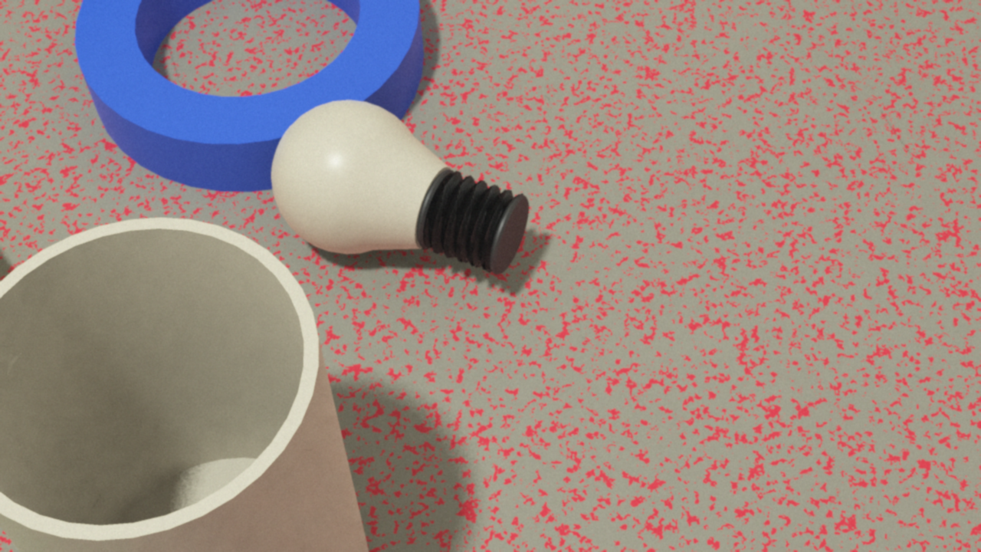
Any idea how far the bulb at pixel (388,191) is from point (362,103), in m?
Answer: 0.032 metres.
At what distance from the camera does the bulb at pixel (388,191) appear, in m?
Answer: 0.392 metres.
Where along the depth axis is point (362,103), counting from the camera, in m?
Answer: 0.405 metres.
Point (244,422) or point (379,51), farther from camera?
Answer: Point (379,51).
Which object, point (133,307) or point (663,363), has more distance to the camera?
Answer: Point (663,363).
distance camera point (23,126)
Give it in m.
Answer: 0.459 metres.
What's the depth of point (134,149) in this frame, in m?
Answer: 0.441 metres.
